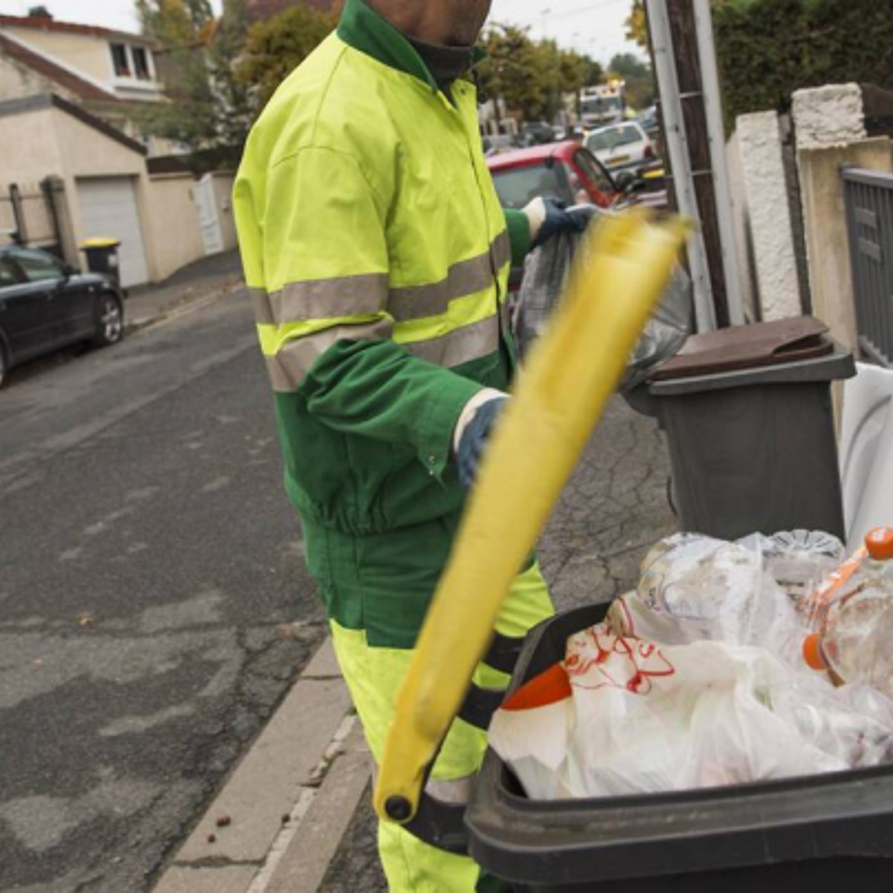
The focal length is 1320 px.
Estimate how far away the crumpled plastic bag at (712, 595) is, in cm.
186.5
